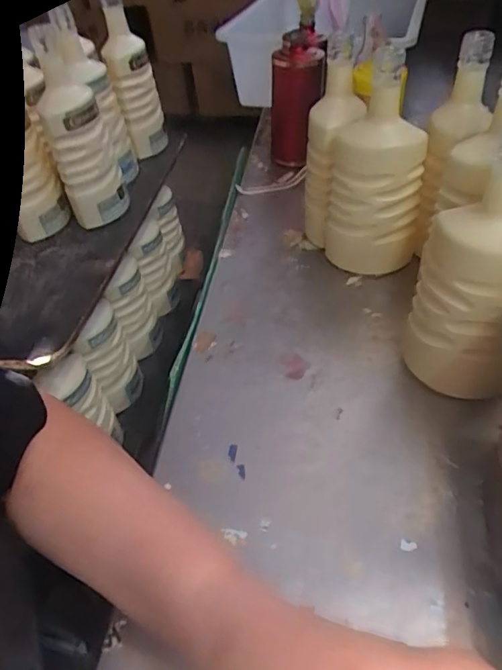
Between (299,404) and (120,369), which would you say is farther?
(120,369)

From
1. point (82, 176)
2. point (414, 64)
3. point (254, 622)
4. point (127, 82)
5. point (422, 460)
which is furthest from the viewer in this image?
point (414, 64)

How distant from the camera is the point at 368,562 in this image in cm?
41.0

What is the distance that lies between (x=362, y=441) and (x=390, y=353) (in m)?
0.126

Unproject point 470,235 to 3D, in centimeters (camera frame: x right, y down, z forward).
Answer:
(17.9, -8.1, 42.0)

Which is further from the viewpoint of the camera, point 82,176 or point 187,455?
point 82,176

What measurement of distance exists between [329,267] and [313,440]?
0.269m

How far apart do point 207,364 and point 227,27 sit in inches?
22.96

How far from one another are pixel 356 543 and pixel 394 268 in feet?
1.210

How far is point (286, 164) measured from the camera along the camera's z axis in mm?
819

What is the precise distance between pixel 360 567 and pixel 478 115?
0.476 m

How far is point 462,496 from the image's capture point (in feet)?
1.470

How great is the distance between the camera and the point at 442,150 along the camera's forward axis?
0.569 m

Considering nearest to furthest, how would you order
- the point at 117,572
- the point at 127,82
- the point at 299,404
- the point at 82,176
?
the point at 117,572, the point at 299,404, the point at 82,176, the point at 127,82

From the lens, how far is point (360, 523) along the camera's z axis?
431 mm

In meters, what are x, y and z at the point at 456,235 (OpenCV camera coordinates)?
(0.171, -0.083, 0.427)

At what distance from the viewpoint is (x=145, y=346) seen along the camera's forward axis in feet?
2.984

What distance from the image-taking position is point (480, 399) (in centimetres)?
50.5

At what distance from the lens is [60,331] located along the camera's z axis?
0.582 meters

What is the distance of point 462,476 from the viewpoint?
459 millimetres

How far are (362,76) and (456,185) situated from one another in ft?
0.733

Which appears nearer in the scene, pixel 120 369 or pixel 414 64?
pixel 120 369

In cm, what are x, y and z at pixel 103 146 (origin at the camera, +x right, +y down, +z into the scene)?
(-19.2, -24.7, 67.3)
